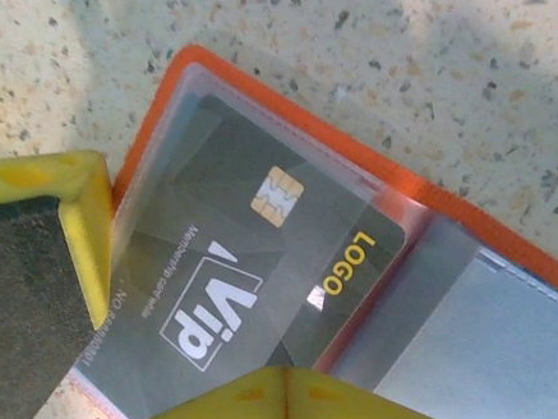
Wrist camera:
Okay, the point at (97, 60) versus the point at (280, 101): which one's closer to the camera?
Of the two, the point at (97, 60) and the point at (280, 101), the one nearest the camera is the point at (280, 101).
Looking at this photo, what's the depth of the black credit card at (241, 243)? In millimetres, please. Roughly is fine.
The black credit card at (241, 243) appears at a camera distance of 117 millimeters.
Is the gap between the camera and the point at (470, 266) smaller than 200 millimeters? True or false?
true
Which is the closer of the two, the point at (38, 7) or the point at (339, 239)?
When the point at (38, 7) and the point at (339, 239) are compared by distance to the camera, the closer is the point at (339, 239).
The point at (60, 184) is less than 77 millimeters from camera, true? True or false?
false
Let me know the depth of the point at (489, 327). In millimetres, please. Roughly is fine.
The estimated depth of the point at (489, 327) from the camera is 99 millimeters.
